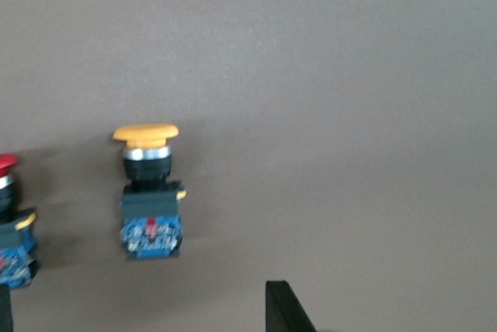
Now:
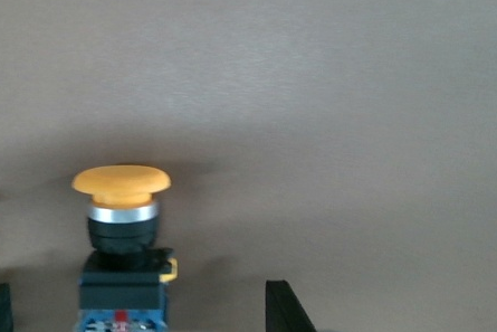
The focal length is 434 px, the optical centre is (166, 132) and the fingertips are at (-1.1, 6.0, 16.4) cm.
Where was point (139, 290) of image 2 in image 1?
[163, 204]
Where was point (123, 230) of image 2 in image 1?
[149, 165]
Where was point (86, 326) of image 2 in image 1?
[128, 231]
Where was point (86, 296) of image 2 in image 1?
[126, 211]
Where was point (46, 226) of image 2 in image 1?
[89, 171]
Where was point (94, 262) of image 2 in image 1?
[130, 187]
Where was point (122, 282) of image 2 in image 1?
[151, 199]
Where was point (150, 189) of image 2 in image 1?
[166, 135]
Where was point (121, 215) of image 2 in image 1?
[147, 154]
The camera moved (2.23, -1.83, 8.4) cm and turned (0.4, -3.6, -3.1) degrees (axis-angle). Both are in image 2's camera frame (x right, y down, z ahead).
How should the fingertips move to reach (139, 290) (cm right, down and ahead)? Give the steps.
Same point in image 1: (163, 204)
Lens distortion: small
Corrected for the turn = (163, 204) rotated by (-0.4, 3.6, 3.1) degrees = (186, 208)
Parallax in y = 208 - 290 = -82 px
Pixels from centre = 208 - 132 = 76 px
Depth = (focal length * move down - pixels from centre * move ahead) / parallax = (434 * (-1.83) - 76 * 8.4) / (-82) = (-794.22 - 638.4) / (-82) = -1432.62 / (-82) = 17.5 cm
Right of the camera = (x - centre x) * depth / focal length = (139 - 166) * 17.5 / 434 = -1.1 cm
Down from the camera = (y - centre y) * depth / focal length = (290 - 132) * 17.5 / 434 = 6.4 cm
Offset = (right, down, depth) - fingertips = (-1.1, 6.4, 17.5) - (-1.1, 6.0, 16.4) = (0.0, 0.4, 1.1) cm
Would the fingertips close on that exact spot? maybe
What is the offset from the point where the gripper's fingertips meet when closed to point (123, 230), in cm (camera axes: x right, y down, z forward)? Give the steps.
Same point in image 1: (149, 165)
Lens distortion: small
Corrected for the turn = (149, 165) rotated by (-0.4, 3.6, 3.1) degrees = (174, 168)
Parallax in y = 168 - 230 = -62 px
Pixels from centre = 168 - 132 = 36 px
Depth = (focal length * move down - pixels from centre * move ahead) / parallax = (434 * (-1.83) - 36 * 8.4) / (-62) = (-794.22 - 302.4) / (-62) = -1096.62 / (-62) = 17.7 cm
Right of the camera = (x - centre x) * depth / focal length = (123 - 166) * 17.7 / 434 = -1.8 cm
Down from the camera = (y - centre y) * depth / focal length = (230 - 132) * 17.7 / 434 = 4.0 cm
Offset = (right, down, depth) - fingertips = (-1.8, 4.0, 17.7) - (-1.1, 6.0, 16.4) = (-0.7, -2.0, 1.3) cm
Would the fingertips close on that exact spot? no
